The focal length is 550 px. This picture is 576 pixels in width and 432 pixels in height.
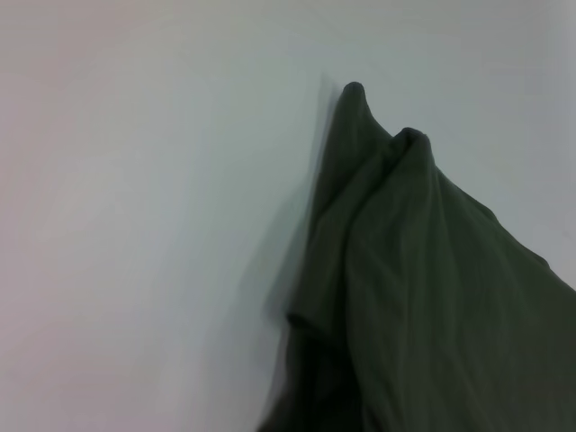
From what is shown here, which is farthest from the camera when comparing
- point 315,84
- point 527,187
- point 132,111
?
point 527,187

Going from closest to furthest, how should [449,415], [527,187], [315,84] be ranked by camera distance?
[449,415] → [315,84] → [527,187]

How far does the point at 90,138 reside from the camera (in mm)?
206

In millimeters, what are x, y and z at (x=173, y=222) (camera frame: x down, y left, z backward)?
(1, 43, -215)

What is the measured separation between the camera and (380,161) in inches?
11.44

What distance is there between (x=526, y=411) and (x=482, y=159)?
0.184 meters

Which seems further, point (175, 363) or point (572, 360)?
point (572, 360)

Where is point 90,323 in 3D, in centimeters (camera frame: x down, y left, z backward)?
(3.4, 6.2, -17.9)

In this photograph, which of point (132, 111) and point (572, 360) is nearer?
point (132, 111)

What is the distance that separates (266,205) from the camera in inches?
9.91

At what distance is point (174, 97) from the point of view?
9.47 inches

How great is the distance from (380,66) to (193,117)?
0.572 ft

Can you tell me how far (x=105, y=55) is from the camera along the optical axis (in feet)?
0.740

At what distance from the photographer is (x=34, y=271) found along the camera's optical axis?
0.174 meters

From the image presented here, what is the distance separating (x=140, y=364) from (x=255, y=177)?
0.103 m

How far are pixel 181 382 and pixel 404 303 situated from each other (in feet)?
0.355

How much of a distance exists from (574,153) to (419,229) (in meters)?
0.372

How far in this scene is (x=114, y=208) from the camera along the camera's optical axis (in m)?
0.201

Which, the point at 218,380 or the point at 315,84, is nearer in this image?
the point at 218,380

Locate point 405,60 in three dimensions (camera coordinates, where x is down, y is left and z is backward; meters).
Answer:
(-0.115, -0.088, -0.396)

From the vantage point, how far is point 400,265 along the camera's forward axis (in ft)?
0.818

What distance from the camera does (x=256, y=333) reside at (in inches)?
8.68
